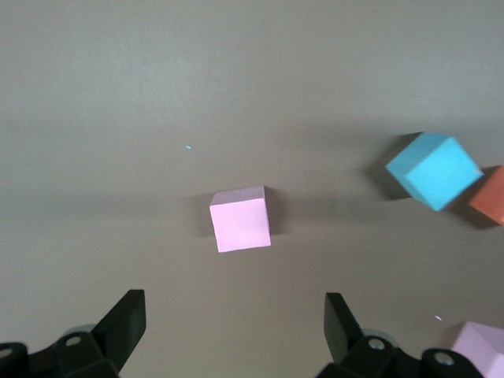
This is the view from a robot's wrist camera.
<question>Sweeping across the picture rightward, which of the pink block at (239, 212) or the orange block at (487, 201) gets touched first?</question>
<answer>The pink block</answer>
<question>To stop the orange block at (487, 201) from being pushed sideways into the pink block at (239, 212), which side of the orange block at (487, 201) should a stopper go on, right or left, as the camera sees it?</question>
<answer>Left</answer>
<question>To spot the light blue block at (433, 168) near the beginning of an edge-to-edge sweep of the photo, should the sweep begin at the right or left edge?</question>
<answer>Right</answer>
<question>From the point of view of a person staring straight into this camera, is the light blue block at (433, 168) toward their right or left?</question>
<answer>Left</answer>
